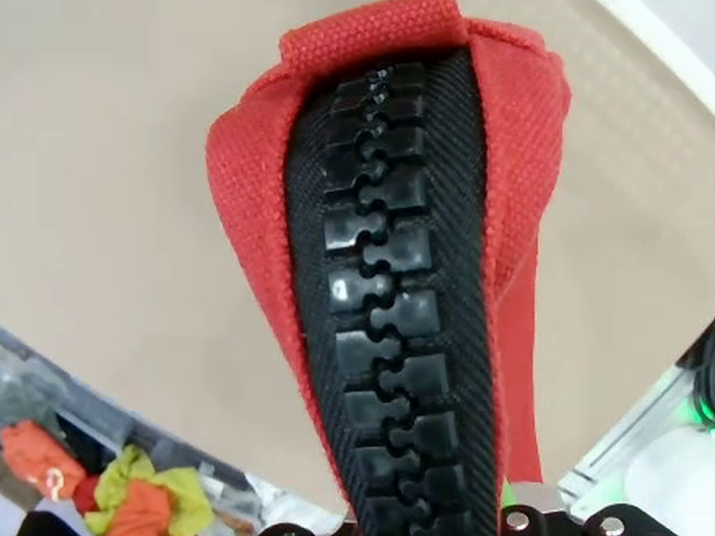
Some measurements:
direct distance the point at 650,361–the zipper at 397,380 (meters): 0.409
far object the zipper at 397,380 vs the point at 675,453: point at 675,453
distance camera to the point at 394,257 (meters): 0.071
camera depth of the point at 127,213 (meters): 0.377
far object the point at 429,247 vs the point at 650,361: point at 650,361
